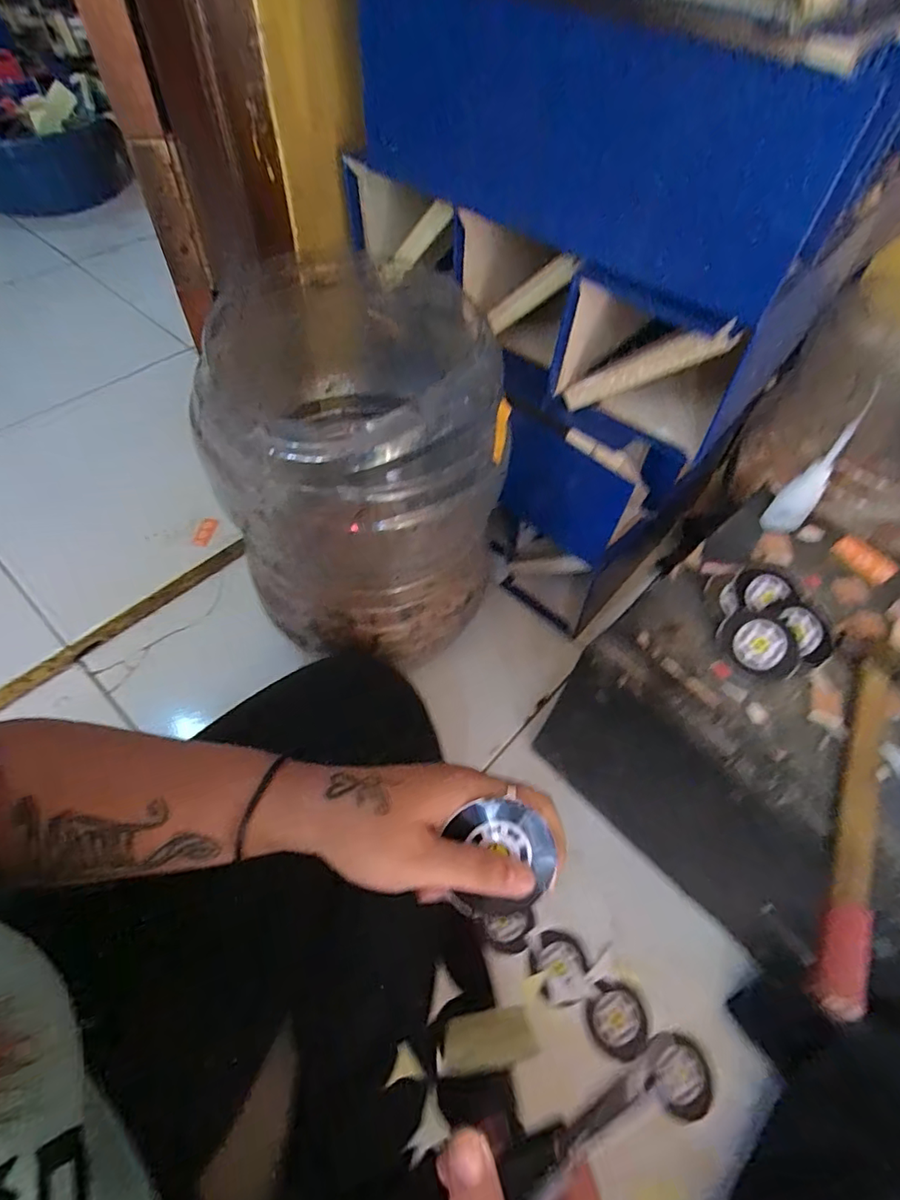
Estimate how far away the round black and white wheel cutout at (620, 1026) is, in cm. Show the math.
Edges: (620, 979), (620, 1062)
Actual size ~ 6.7 cm
Apparent size = 1062 - 979 = 83 px
Focal length ~ 540 px
Distance from the camera = focal length * actual size / apparent size = 540 * 6.7 / 83 = 43.6 cm
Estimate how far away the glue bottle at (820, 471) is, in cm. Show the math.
Edges: (880, 382), (766, 532)
Actual size ~ 14.6 cm
Apparent size = sqrt((880 - 766)**2 + (532 - 382)**2) = 188 px
Distance from the camera = focal length * actual size / apparent size = 540 * 14.6 / 188 = 41.9 cm
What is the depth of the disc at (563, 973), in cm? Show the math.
Edges: (559, 930), (559, 1008)
Actual size ~ 6.5 cm
Apparent size = 1008 - 930 = 78 px
Distance from the camera = focal length * actual size / apparent size = 540 * 6.5 / 78 = 45.0 cm
